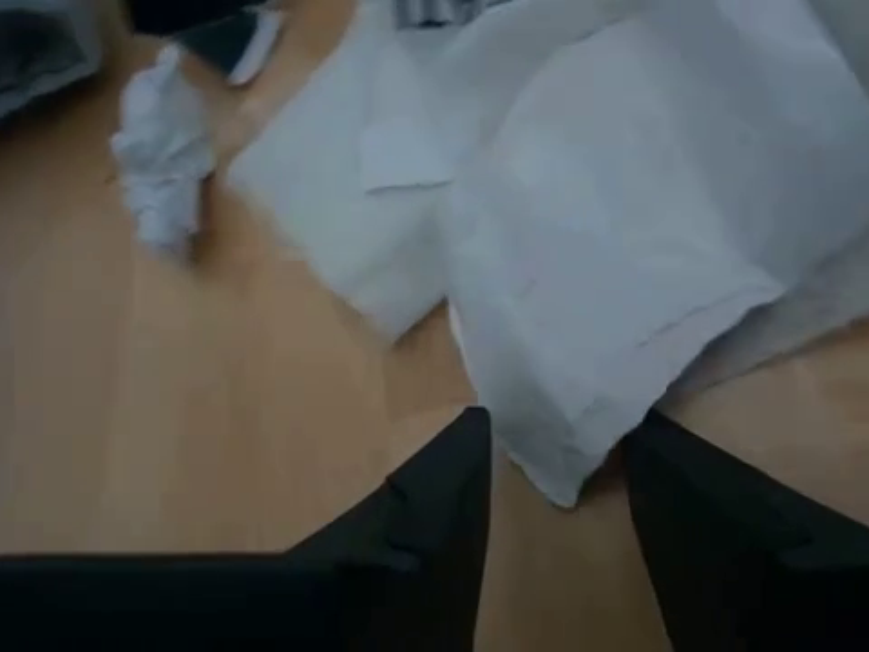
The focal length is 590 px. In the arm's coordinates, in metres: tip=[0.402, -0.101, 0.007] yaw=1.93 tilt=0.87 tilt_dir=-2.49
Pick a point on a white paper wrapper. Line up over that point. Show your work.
White paper wrapper: pixel (632, 272)
Spot straight below the gripper: (564, 433)
Error right in the image ≈ 0.016 m
Error up in the image ≈ 0.027 m
Image right, in the arm's axes = (cos(yaw), sin(yaw)) = (cos(1.93), sin(1.93)) = (-0.352, 0.936)
Image up, in the arm's axes = (-sin(yaw), cos(yaw)) = (-0.936, -0.352)
Move = error right · image right + error up · image up = 0.016 · (-0.352, 0.936) + 0.027 · (-0.936, -0.352) = (-0.031, 0.005) m
Goal = tip + move = (0.402, -0.101) + (-0.031, 0.005) = (0.371, -0.096) m
Length of the move = √((-0.031)² + 0.005²) = 0.031 m
Lined up to begin with (within 0.02 m)? 0.031 ≥ 0.02, so no
